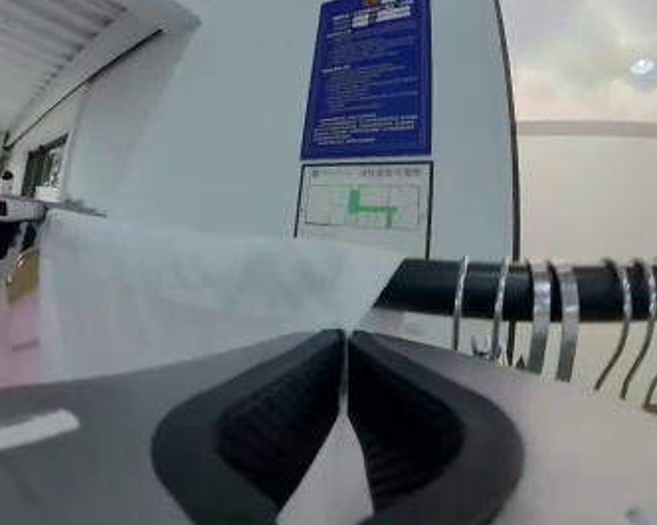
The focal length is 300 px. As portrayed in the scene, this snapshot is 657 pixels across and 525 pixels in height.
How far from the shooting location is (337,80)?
0.599 metres

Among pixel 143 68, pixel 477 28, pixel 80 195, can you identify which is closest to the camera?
pixel 477 28

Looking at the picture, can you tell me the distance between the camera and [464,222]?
0.497 meters

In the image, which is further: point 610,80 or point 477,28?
point 610,80

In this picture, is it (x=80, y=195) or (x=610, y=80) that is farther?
(x=80, y=195)

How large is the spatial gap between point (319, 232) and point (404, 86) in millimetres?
358

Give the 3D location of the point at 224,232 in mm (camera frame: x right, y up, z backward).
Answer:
(-276, 72, -784)

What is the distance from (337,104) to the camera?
0.602 m

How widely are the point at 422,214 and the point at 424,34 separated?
0.394m

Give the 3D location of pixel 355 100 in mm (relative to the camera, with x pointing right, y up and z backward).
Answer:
(54, 348, -580)

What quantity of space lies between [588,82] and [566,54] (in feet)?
0.386

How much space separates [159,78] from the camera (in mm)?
1020

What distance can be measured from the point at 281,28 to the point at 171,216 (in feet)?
2.222

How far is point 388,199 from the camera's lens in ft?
1.835

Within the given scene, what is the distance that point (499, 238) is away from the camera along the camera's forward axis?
471mm

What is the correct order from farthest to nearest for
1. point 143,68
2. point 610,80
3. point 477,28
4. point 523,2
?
1. point 143,68
2. point 523,2
3. point 610,80
4. point 477,28

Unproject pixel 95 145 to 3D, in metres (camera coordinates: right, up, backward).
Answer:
(-1.269, 0.551, -1.326)

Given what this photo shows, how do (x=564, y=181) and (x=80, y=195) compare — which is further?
(x=80, y=195)

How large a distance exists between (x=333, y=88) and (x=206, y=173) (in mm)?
455

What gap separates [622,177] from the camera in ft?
1.882

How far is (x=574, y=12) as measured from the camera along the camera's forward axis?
56.5 centimetres

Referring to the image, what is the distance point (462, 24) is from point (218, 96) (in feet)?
2.382

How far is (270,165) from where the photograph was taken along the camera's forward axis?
2.303 ft
